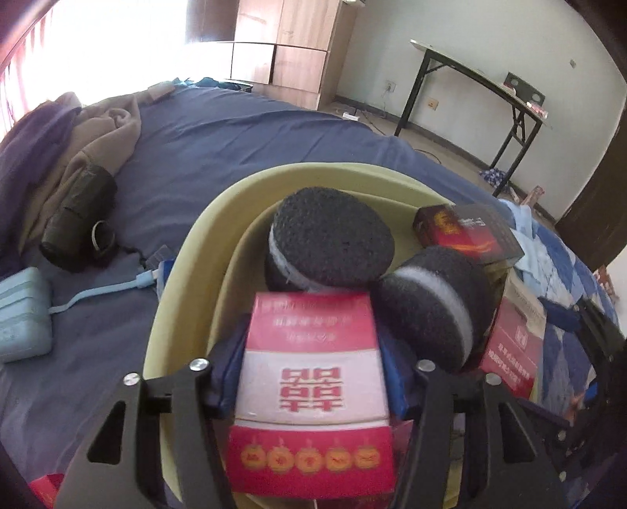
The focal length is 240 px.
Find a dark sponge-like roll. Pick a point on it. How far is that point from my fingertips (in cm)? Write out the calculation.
Where the fingertips would meet: pixel (310, 317), depth ~ 13.1 cm
Dark sponge-like roll: pixel (327, 239), depth ~ 11.0 cm
Ahead = object depth - fingertip depth = 11.0 - 13.1 = -2.1 cm
Right of the fingertips ~ 0.8 cm
Down from the fingertips ~ -4.2 cm
Straight-line distance = sqrt(ahead**2 + right**2 + down**2) = sqrt((-2.1)**2 + 0.8**2 + (-4.2)**2) = 4.8 cm
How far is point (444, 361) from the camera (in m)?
0.090
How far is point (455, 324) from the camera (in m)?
0.088
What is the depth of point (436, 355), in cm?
9.1
